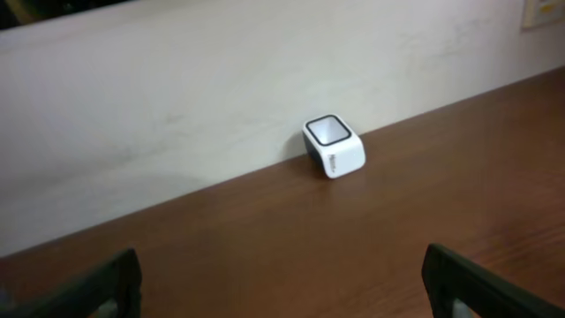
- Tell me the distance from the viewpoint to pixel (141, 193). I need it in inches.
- About 24.6 inches
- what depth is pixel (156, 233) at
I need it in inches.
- About 21.4 inches
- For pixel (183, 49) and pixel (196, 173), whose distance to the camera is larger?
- Pixel (196, 173)
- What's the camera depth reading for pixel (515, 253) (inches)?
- About 13.6 inches
